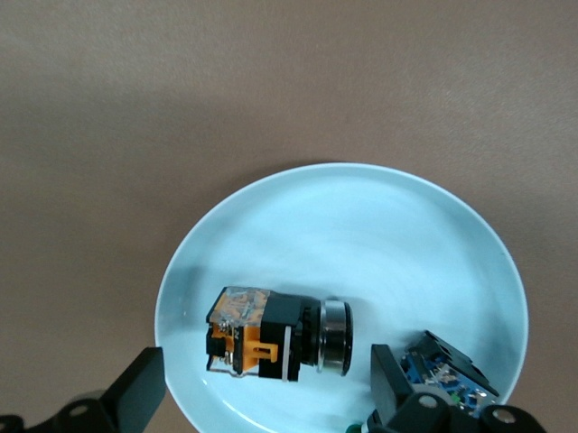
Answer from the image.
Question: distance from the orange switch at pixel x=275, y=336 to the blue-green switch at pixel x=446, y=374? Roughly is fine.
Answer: It comes to 8 centimeters.

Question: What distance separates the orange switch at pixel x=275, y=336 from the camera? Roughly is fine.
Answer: Roughly 15 centimeters.

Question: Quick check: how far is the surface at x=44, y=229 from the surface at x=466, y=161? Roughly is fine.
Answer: Close to 22 centimeters.

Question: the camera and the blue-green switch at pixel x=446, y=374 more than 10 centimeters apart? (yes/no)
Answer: yes

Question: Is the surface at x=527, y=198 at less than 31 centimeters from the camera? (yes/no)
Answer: yes

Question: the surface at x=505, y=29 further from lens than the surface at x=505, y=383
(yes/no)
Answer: no

